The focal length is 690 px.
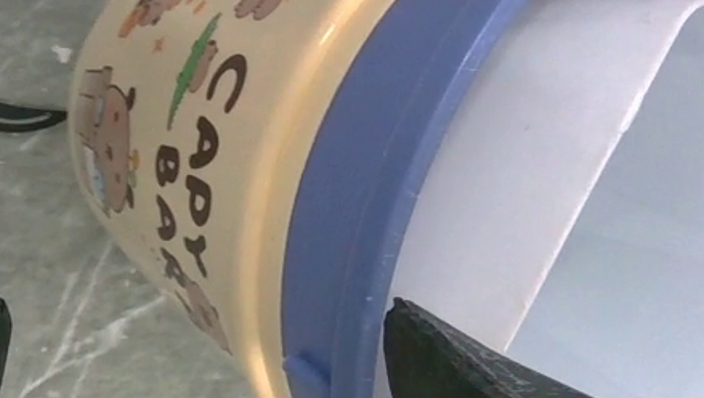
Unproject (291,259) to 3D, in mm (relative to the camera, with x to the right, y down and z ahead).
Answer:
(-17, 17, 189)

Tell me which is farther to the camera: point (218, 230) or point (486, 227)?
point (218, 230)

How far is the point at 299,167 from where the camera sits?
190 millimetres

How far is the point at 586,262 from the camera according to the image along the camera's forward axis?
36.3 centimetres

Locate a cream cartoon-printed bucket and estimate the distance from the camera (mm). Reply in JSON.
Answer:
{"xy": [186, 146], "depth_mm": 231}

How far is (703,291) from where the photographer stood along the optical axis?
0.329 meters

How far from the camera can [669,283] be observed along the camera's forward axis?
1.109ft

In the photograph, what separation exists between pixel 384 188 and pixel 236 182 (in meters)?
0.057

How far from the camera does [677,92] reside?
31.5 centimetres

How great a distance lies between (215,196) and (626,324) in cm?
22.1

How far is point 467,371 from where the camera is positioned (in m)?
0.104

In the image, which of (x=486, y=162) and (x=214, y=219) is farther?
(x=214, y=219)

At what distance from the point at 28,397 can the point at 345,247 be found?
31.8cm

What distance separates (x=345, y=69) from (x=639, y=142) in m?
0.192

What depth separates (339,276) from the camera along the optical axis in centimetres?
17.4

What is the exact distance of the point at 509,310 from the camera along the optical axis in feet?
0.599

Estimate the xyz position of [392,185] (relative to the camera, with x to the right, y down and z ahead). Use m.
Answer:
(0.008, -0.003, 0.162)
